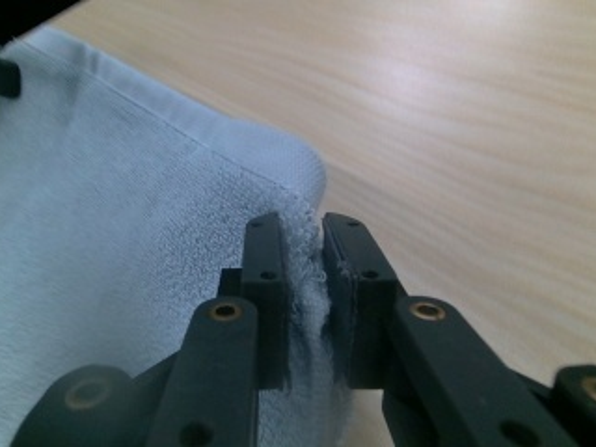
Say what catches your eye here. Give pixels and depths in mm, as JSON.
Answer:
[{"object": "towel", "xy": [105, 252], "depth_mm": 200}]

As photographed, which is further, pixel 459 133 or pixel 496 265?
pixel 459 133

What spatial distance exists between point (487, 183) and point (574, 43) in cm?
11.7

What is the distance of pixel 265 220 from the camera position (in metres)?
0.103

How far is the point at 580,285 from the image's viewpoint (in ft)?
0.506

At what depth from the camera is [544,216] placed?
174mm

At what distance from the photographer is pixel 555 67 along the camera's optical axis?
0.229 meters

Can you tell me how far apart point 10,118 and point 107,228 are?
0.125 m

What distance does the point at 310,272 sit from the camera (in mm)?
99

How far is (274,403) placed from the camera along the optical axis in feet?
0.301

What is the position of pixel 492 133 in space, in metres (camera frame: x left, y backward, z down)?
(-0.096, -0.208, -0.045)

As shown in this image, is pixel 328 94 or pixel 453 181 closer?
pixel 453 181

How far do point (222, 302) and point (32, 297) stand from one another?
0.582 feet

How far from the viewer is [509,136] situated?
0.205 metres

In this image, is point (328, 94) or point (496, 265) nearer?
point (496, 265)

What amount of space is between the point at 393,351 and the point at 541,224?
12.8 centimetres

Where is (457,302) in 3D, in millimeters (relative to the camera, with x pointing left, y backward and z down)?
(-60, -159, 30)

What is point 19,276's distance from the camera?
20.6 centimetres
